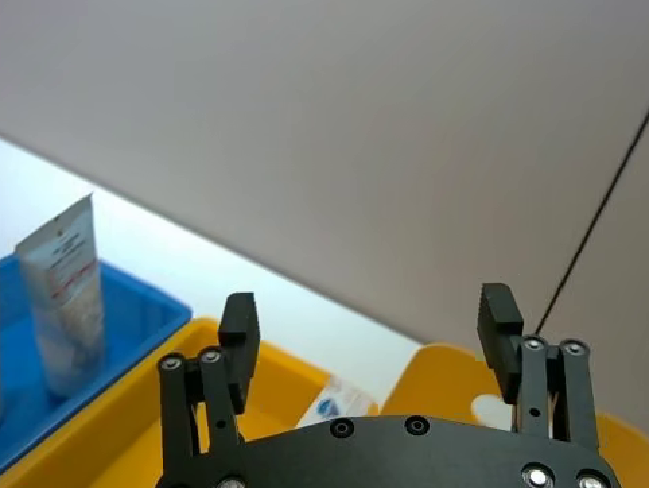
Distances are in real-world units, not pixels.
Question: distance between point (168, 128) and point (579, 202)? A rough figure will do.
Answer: about 48 cm

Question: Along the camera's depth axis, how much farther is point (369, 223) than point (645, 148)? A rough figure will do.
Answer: about 16 cm

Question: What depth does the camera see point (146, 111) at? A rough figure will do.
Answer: about 67 cm

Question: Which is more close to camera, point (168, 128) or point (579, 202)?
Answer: point (579, 202)

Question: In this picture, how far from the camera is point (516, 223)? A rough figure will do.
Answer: about 49 cm

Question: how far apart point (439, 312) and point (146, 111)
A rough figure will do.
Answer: about 43 cm

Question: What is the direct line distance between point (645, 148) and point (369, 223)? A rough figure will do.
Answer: about 27 cm

